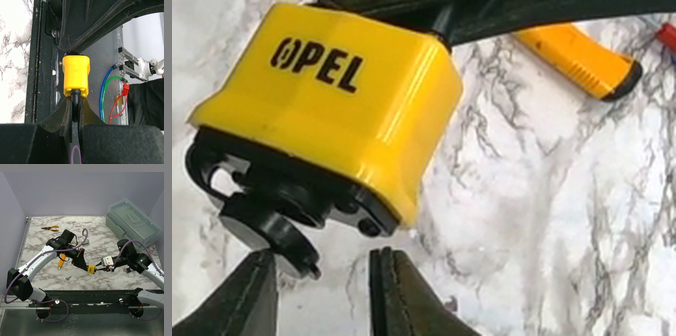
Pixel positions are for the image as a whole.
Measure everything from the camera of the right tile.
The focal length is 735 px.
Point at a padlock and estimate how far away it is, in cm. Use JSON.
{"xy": [328, 112], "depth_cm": 13.8}
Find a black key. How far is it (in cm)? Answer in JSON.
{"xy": [268, 230], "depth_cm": 14.4}
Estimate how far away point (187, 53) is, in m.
0.40
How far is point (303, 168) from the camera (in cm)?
13.6
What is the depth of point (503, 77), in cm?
46.4
